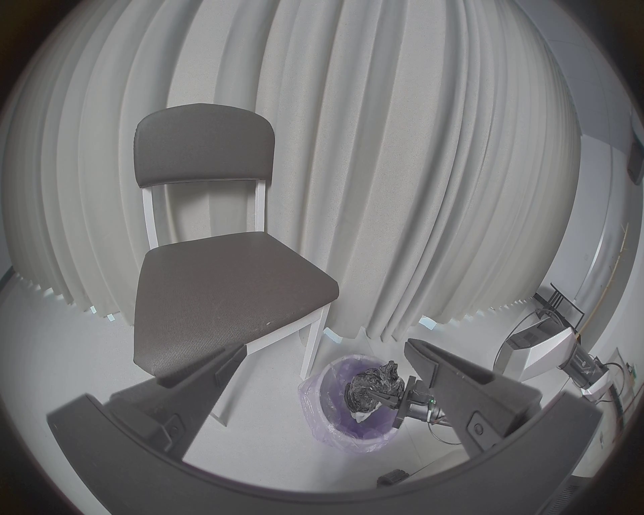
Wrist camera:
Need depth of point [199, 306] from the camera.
23.7 cm
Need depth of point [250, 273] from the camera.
33.7 cm
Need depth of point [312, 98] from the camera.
34.5 cm
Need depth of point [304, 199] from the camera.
49.9 cm
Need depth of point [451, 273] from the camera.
75.8 cm
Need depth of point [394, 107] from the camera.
37.6 cm
